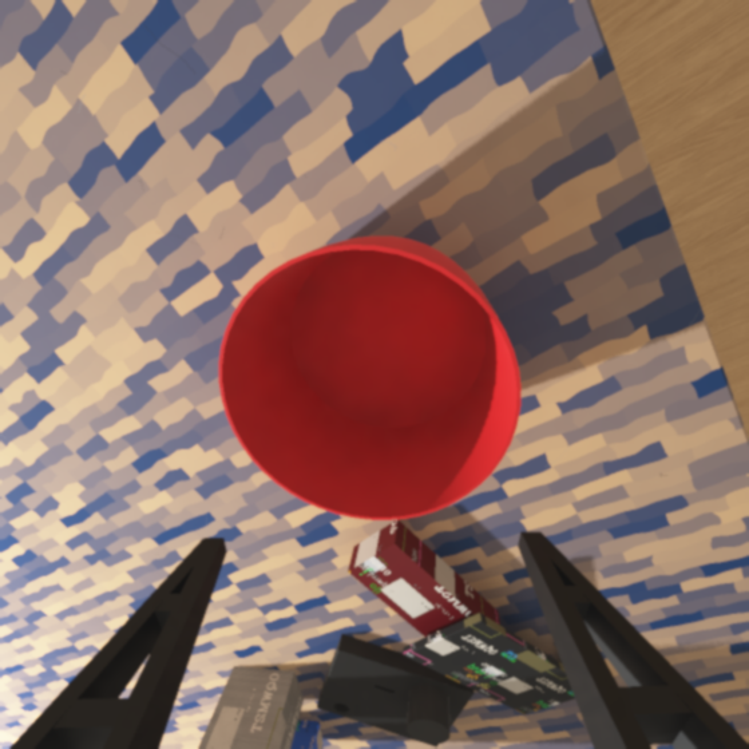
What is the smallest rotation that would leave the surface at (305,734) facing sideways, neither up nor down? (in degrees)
11 degrees
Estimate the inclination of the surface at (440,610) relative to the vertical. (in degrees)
90 degrees
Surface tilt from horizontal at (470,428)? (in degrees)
88 degrees
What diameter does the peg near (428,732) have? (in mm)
32 millimetres
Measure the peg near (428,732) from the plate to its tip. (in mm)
23 millimetres
